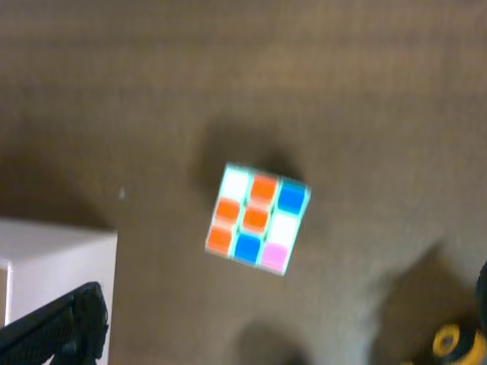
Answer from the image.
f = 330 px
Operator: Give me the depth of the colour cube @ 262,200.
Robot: approx. 0.216 m
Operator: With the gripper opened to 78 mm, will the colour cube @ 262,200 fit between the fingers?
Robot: yes
